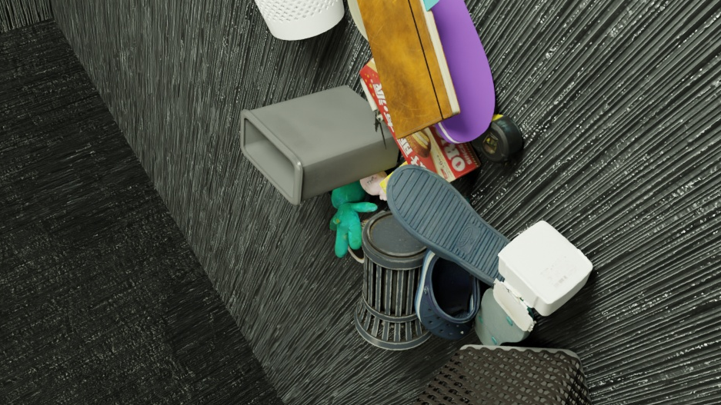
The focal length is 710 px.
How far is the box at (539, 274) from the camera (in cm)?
103.2
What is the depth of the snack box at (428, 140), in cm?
113.6
